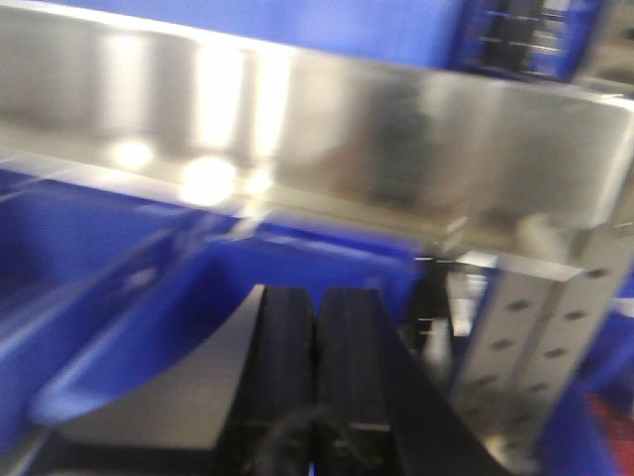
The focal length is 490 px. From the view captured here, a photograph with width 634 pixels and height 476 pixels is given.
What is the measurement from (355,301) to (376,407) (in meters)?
0.034

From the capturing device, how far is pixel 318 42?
0.303m

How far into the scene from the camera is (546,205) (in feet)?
0.922

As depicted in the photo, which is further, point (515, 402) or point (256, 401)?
point (515, 402)

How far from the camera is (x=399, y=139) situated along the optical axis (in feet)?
0.904

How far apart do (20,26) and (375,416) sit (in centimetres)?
31.2

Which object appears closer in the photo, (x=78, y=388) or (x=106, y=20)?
(x=106, y=20)

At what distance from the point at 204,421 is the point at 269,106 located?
238 millimetres

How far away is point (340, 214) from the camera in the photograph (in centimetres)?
30.3

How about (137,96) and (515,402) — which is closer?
(137,96)

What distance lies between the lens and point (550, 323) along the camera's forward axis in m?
0.496

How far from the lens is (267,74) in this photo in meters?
0.277

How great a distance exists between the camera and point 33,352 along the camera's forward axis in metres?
0.653

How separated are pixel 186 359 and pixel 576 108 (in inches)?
9.52

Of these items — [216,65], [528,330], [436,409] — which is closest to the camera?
[436,409]

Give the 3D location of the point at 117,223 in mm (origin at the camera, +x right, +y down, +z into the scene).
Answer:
(-352, 15, 917)

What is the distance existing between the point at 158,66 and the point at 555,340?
459 mm

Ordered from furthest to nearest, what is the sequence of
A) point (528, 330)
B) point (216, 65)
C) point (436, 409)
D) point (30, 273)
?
point (30, 273), point (528, 330), point (216, 65), point (436, 409)

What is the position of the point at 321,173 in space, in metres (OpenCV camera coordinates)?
(0.009, -0.026, 0.295)

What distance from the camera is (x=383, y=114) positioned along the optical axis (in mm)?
271

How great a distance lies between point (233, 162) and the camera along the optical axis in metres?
0.303

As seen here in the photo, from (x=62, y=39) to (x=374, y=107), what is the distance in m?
0.186

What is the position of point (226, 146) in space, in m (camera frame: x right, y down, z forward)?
(-0.049, -0.043, 0.300)
